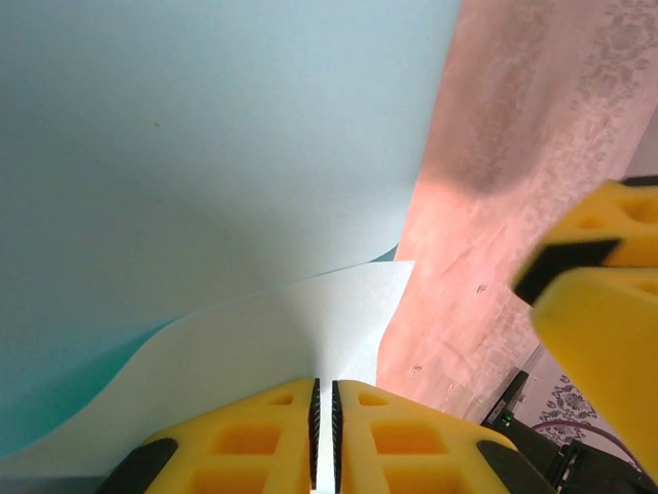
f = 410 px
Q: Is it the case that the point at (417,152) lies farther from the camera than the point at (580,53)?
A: no
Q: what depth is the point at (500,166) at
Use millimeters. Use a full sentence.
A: From the viewpoint of this photo, the point at (500,166) is 139 mm away.
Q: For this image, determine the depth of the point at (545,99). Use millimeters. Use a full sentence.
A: The point at (545,99) sits 148 mm from the camera.
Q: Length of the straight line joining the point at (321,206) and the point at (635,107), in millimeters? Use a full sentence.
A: The straight-line distance between the point at (321,206) and the point at (635,107) is 376 mm.
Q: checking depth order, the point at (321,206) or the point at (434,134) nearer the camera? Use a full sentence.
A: Between the point at (434,134) and the point at (321,206), the nearer to the camera turns out to be the point at (321,206).
